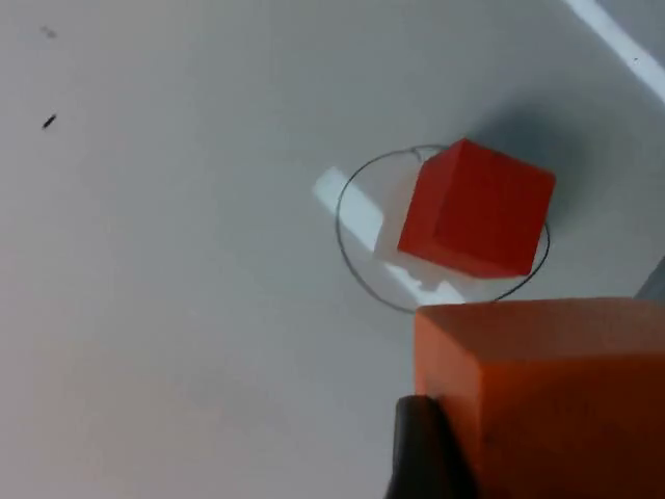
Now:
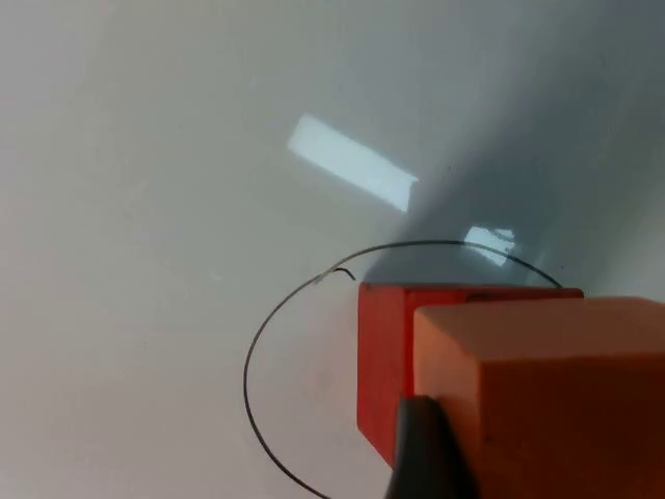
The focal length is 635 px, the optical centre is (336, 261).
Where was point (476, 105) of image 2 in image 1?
[511, 90]
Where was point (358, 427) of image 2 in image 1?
[396, 252]
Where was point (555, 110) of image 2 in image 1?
[557, 108]
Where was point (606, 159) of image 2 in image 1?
[581, 146]
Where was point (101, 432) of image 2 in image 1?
[245, 207]
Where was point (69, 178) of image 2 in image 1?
[268, 57]
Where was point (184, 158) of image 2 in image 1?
[335, 67]
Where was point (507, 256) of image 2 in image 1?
hidden
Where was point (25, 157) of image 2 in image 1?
[247, 38]
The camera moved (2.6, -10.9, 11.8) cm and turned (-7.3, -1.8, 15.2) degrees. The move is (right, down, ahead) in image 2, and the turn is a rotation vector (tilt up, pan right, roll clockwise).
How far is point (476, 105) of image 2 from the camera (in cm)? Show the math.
Match in image 1: (511, 90)
Lens distortion: small
With the camera's turn undone = (511, 90) rotated by (7.3, 1.8, -15.2) degrees = (476, -47)
Disparity in y = -47 - 105 = -152 px
Pixels from centre = -47 - 261 = -308 px
Depth = (focal length · move down - pixels from centre · move ahead) / disparity = (635 · (-10.9) - (-308) · 11.8) / (-152) = (-6921.5 - (-3634.4)) / (-152) = -3287.1 / (-152) = 21.6 cm
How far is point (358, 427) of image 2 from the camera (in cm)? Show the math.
Match in image 1: (396, 252)
Lens distortion: small
With the camera's turn undone = (396, 252) rotated by (7.3, 1.8, -15.2) degrees = (401, 153)
Disparity in y = 153 - 427 = -274 px
Pixels from centre = 153 - 261 = -108 px
Depth = (focal length · move down - pixels from centre · move ahead) / disparity = (635 · (-10.9) - (-108) · 11.8) / (-274) = (-6921.5 - (-1274.4)) / (-274) = -5647.1 / (-274) = 20.6 cm
